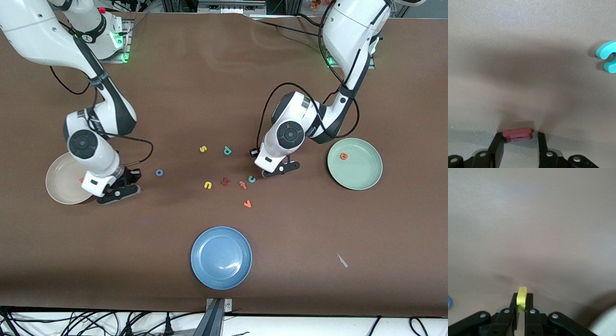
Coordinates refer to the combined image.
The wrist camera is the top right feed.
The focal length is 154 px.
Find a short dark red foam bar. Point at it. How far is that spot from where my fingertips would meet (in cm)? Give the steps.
Where the fingertips would meet: pixel (519, 141), depth ≈ 16.4 cm
Short dark red foam bar: pixel (517, 133), depth ≈ 14.4 cm
Forward = object depth - fingertip depth = 14.4 - 16.4 = -2.0 cm
Right of the fingertips ≈ 0.0 cm
Down from the fingertips ≈ -1.5 cm
Straight-line distance = √(forward² + right² + down²) = √((-2.0)² + 0.0² + (-1.5)²) = 2.5 cm
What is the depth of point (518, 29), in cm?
11.8
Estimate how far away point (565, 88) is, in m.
0.136
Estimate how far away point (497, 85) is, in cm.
13.5
